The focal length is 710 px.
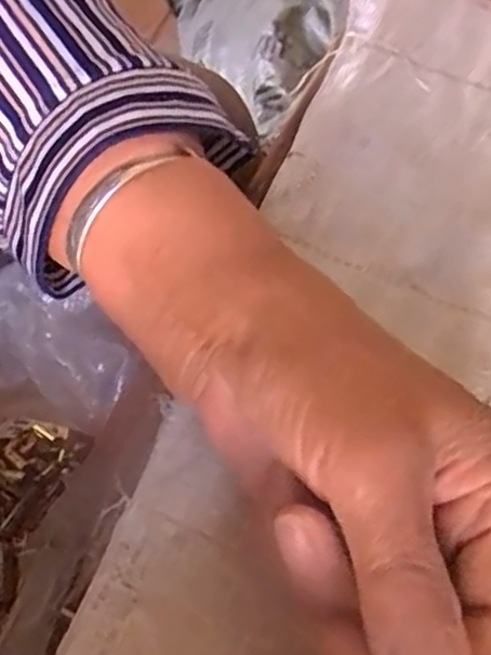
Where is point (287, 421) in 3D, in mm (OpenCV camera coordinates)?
(10, 25, 186)

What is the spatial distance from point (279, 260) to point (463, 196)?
122mm

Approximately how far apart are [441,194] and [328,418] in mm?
160

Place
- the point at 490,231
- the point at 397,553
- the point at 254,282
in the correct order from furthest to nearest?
the point at 490,231 → the point at 254,282 → the point at 397,553

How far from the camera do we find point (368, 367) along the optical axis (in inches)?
7.44

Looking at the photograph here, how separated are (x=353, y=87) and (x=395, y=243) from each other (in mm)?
82

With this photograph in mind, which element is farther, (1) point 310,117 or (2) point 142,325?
(1) point 310,117

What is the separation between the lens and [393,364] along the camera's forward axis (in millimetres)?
193

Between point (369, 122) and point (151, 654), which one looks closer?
point (151, 654)

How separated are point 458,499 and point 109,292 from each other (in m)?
0.136

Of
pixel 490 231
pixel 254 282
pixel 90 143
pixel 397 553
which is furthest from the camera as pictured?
pixel 490 231

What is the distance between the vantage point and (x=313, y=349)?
19.2 centimetres

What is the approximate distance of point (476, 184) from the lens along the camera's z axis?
313mm

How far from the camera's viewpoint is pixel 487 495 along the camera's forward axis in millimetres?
186

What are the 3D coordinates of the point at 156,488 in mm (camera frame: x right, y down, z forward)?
(-31, 56, 242)

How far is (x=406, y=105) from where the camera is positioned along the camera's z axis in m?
0.332

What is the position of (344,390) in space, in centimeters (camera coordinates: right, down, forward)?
(2.4, 1.6, 18.4)

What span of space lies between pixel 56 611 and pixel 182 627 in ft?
0.163

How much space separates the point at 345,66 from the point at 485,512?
0.222 m

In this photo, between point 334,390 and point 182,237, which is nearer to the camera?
point 334,390

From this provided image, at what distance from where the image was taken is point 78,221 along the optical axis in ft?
0.816

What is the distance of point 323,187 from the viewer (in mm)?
307

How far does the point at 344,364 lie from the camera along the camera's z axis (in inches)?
7.43
